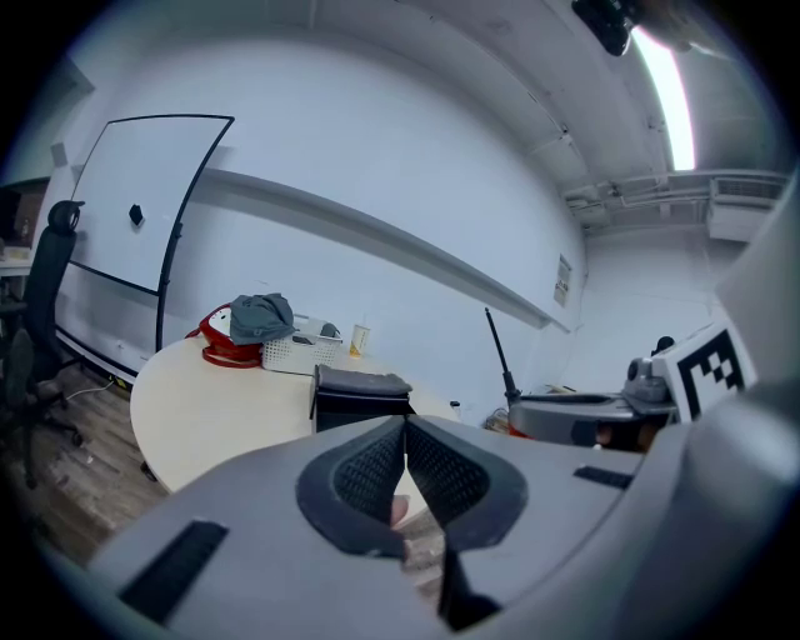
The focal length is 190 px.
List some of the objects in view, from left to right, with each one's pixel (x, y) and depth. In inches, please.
- gray cloth: [258, 319]; 17.5 in
- white plastic basket: [299, 353]; 21.0 in
- black box: [329, 409]; 15.7 in
- gray cloth: [330, 379]; 16.5 in

